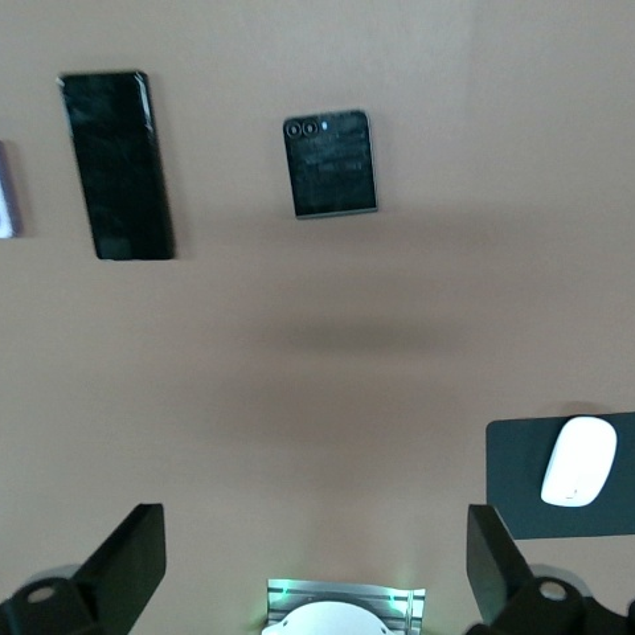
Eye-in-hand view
To pan the camera from the phone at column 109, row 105 toward the white mouse, which way should it not turn, left or right?
Answer:
Left
After a horizontal flip of this photo, the gripper would be on which side of the phone: right or left?
Answer:
Left
Would nudging the camera rightward bring the white mouse closer to the middle of the view?
Answer:
Yes
